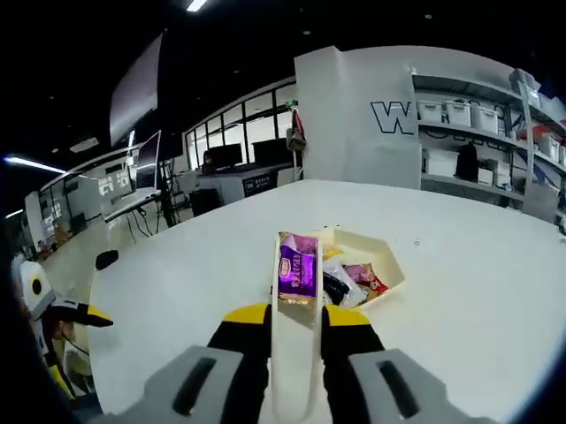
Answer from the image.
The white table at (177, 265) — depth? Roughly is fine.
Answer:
About 34 cm from the camera.
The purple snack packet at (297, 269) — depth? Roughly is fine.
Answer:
About 14 cm from the camera.
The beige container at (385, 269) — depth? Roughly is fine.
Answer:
About 27 cm from the camera.
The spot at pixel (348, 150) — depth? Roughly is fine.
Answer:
About 101 cm from the camera.
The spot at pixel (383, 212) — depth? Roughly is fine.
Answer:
About 53 cm from the camera.
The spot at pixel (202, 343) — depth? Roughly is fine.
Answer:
About 18 cm from the camera.
